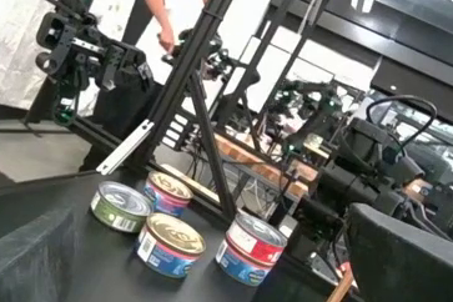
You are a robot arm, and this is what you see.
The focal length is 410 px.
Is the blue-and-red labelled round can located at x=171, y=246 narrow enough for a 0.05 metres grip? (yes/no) No.
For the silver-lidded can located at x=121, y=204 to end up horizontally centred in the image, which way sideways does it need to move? Right.
